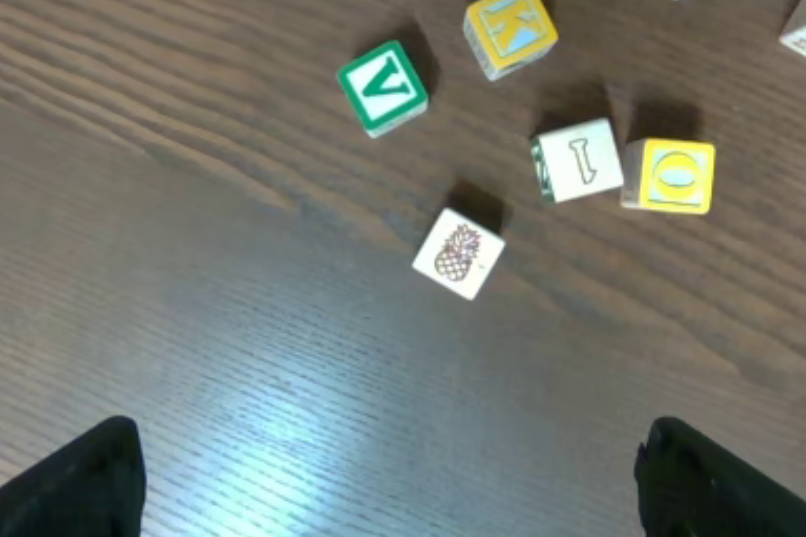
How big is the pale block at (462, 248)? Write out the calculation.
True span ≈ 3.0 cm
Endpoints: (441, 285), (476, 225)
Span in pixels = √((476 − 441)² + (285 − 225)²) = 69 px
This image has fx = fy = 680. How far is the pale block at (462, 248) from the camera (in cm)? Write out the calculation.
Distance = focal length × true span / span in pixels = 680 × 3.0 / 69 = 29.6 cm
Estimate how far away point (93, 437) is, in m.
0.09
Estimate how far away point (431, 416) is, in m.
0.33
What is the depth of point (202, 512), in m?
0.33
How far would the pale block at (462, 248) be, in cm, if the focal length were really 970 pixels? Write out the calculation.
Distance = focal length × true span / span in pixels = 970 × 3.0 / 69 = 42.2 cm
